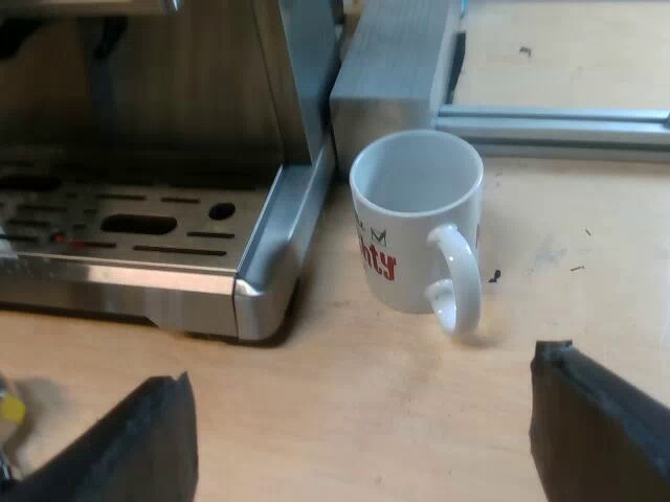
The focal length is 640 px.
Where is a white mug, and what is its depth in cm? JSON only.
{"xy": [419, 225], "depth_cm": 36.9}
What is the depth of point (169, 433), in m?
0.10
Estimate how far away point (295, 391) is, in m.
0.40
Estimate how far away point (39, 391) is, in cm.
42.8
